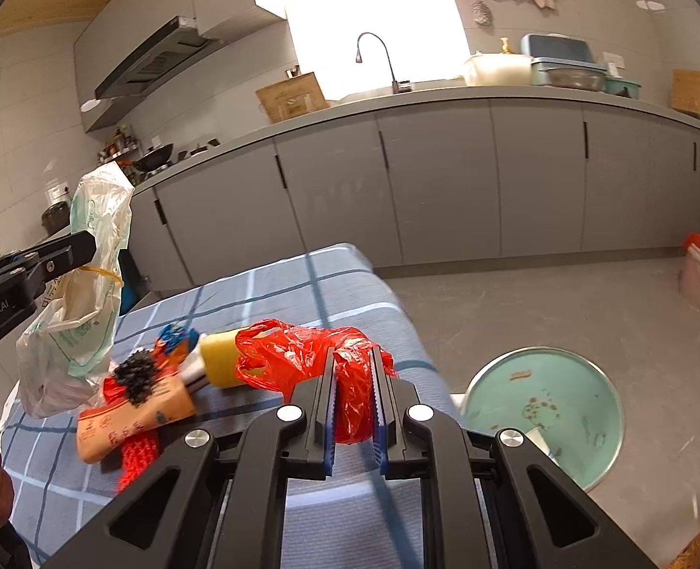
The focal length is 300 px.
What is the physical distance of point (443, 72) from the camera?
1219 mm

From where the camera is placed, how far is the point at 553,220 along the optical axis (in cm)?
99.7

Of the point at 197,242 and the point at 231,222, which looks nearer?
the point at 231,222

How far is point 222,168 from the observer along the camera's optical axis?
1199mm

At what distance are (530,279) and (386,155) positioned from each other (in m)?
0.77

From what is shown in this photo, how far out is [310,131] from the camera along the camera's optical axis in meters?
1.04

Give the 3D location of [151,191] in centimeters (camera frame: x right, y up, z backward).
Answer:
(-110.0, 51.5, -133.0)

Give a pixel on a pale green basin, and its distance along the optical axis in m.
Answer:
[541, 415], 0.382 m

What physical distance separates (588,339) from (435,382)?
88.0 cm

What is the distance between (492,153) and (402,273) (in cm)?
64.4

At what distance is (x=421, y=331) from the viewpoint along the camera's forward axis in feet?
3.35

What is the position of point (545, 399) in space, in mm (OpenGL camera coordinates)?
(308, -182, -371)

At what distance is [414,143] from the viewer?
0.99 meters

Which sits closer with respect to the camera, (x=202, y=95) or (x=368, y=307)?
(x=368, y=307)

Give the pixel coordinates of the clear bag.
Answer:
[93,226]

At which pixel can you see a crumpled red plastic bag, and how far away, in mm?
(296,352), 134 mm

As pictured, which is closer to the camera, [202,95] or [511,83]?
[511,83]

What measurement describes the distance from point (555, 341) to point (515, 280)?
1.236ft

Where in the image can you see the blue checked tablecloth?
(301, 279)

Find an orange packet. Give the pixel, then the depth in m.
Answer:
(132,420), 0.201 m

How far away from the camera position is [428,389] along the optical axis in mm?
236

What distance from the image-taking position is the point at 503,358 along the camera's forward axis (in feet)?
1.12
